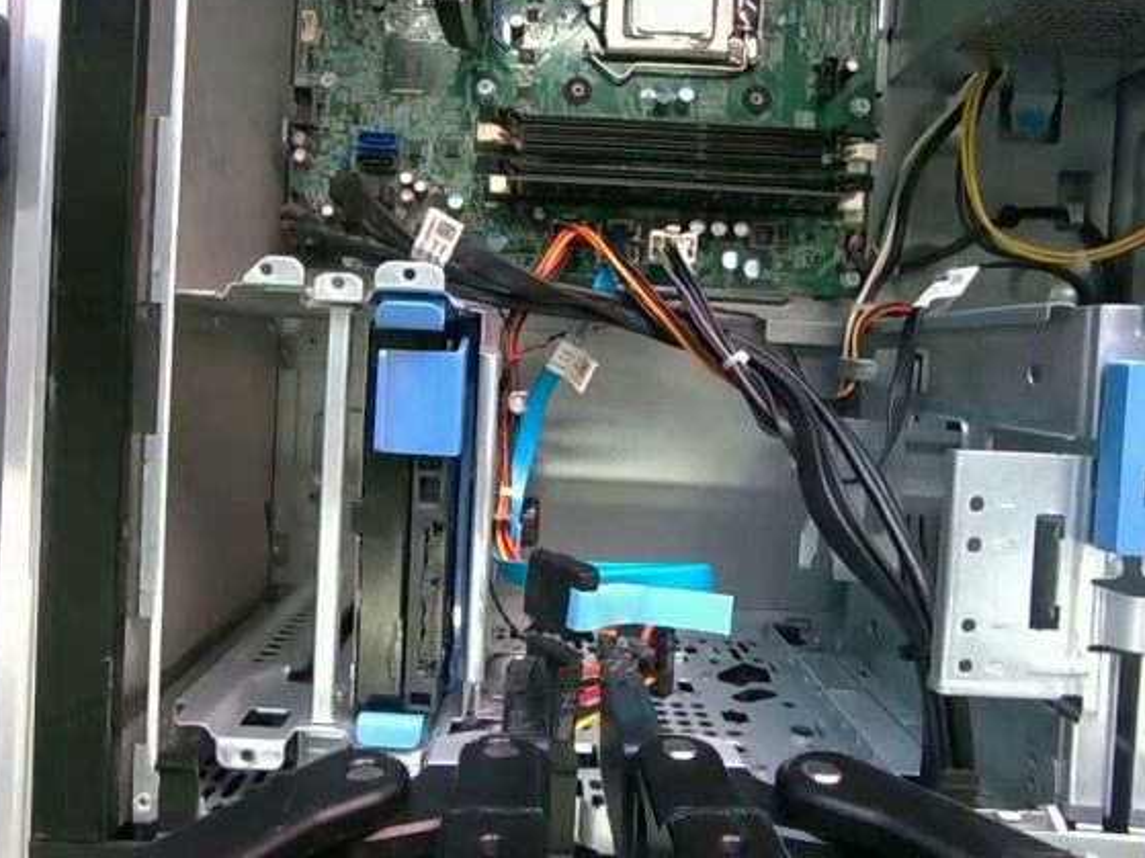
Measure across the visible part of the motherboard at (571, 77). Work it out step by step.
True size ~ 24.4 cm
Edges: (296, 68), (875, 89)
Apparent size = sqrt((875 - 296)**2 + (89 - 68)**2) = 579 px
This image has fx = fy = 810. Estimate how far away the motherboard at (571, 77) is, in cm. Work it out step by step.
Distance = focal length * true size / apparent size = 810 * 24.4 / 579 = 34.1 cm
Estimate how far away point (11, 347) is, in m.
0.36
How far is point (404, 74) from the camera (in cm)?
33.9
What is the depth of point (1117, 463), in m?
0.19
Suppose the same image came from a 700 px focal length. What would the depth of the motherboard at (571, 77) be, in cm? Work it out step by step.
Distance = focal length * true size / apparent size = 700 * 24.4 / 579 = 29.5 cm
